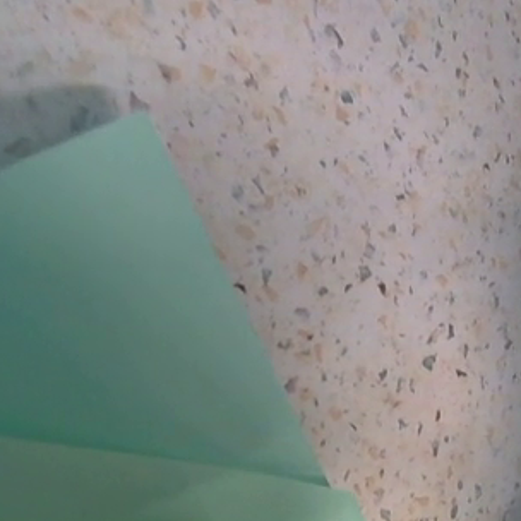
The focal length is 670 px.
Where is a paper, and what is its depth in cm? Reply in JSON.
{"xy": [50, 302], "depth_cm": 8.3}
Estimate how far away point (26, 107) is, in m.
0.08
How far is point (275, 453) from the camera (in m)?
0.11
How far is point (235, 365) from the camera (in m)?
0.10
